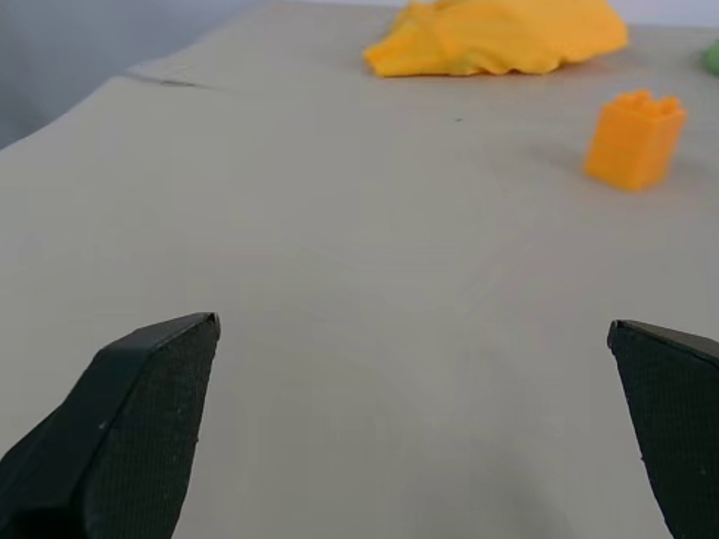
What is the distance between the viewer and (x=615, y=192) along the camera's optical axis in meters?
0.305

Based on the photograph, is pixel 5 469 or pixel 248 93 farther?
pixel 248 93

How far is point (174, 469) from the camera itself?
79 millimetres

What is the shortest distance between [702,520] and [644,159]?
0.861 feet

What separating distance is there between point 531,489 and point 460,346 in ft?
0.199

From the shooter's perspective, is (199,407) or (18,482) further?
(199,407)

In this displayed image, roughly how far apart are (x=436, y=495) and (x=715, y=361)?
0.083 metres

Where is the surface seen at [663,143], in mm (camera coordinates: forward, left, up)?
(300, -159, 66)

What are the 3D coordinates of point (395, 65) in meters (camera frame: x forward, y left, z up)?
(0.501, -0.031, 0.173)

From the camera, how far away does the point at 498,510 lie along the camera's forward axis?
0.135m

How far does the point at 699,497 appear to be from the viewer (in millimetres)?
73

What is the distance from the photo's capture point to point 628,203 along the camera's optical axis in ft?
0.961

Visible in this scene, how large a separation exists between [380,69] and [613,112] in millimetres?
247

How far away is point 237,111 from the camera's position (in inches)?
16.63

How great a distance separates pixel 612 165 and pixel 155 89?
1.126 ft

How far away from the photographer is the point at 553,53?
0.480 metres

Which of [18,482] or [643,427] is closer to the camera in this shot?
[18,482]

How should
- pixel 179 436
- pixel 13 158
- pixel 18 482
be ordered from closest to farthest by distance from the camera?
pixel 18 482
pixel 179 436
pixel 13 158

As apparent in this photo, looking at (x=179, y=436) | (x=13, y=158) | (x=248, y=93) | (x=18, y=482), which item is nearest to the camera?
(x=18, y=482)

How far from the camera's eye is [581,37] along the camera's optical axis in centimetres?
48.5

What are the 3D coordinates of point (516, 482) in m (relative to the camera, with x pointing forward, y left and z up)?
(0.141, -0.039, -0.053)

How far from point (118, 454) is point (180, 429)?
0.019m

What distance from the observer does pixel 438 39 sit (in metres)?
0.496
